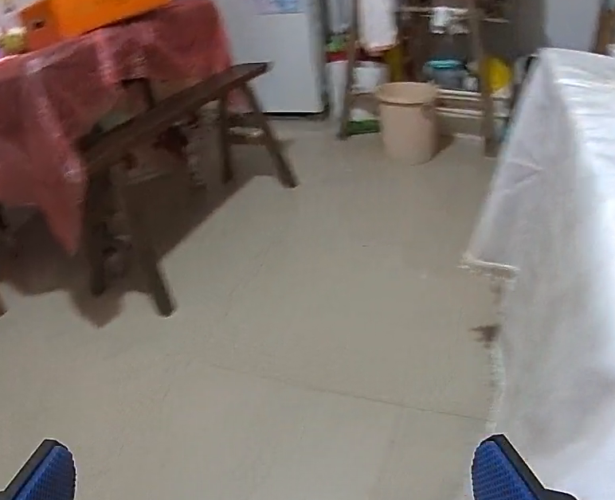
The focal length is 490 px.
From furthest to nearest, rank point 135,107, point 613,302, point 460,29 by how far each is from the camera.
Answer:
point 460,29 > point 135,107 > point 613,302

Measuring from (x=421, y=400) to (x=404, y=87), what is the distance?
1.38m

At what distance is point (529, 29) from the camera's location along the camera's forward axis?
2090 mm

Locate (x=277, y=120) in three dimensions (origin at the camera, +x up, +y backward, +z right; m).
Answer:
(0.682, -2.516, -0.150)

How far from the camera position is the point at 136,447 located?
38.14 inches

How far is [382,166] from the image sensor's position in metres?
1.96

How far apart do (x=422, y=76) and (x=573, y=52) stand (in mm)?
1594

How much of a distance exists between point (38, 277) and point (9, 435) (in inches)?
28.05

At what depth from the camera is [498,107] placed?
2021mm

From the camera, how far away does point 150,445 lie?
0.97 meters

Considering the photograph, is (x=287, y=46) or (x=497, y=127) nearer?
(x=497, y=127)

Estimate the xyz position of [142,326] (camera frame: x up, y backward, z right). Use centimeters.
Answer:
(-20.9, -130.1, -45.7)

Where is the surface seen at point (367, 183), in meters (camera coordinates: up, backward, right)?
(0.255, -1.853, 0.229)

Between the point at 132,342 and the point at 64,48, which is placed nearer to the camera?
the point at 64,48

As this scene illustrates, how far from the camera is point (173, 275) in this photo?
148.6cm

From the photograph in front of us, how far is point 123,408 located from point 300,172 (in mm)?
1226

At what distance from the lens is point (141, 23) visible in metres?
1.25

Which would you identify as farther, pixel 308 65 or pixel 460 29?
pixel 308 65

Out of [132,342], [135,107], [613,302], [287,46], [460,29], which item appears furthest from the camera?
[287,46]

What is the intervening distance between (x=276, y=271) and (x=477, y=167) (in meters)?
0.98

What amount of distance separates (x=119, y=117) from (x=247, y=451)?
1041 millimetres

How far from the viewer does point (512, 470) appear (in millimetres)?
86

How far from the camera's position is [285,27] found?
2236mm
